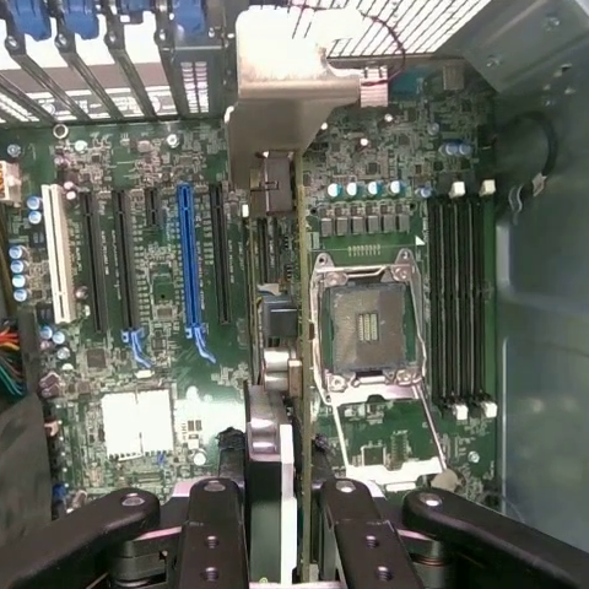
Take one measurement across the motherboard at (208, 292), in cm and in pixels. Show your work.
Physical size: about 31.4 cm
Endpoints: (19, 300), (491, 281)
Apparent size = sqrt((491 - 19)^2 + (300 - 281)^2) = 472 px
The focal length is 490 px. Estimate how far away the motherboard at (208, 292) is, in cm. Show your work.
Depth = focal length * physical size / apparent size = 490 * 31.4 / 472 = 32.6 cm
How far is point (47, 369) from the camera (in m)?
0.317
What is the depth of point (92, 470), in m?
0.326
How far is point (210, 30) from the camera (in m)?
0.198
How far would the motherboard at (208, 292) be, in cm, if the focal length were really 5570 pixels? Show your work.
Depth = focal length * physical size / apparent size = 5570 * 31.4 / 472 = 370.5 cm
